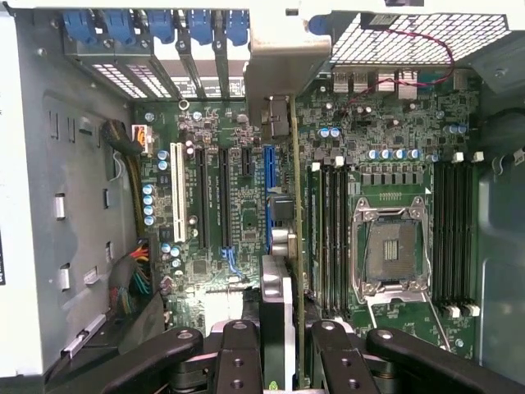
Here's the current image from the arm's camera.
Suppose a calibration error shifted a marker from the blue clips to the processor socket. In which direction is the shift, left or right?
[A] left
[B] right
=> B
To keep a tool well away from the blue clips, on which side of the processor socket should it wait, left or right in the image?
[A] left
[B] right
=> B
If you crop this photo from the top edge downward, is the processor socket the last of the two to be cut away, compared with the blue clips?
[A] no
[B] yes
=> B
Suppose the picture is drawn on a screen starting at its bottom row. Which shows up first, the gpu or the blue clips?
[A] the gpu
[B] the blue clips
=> A
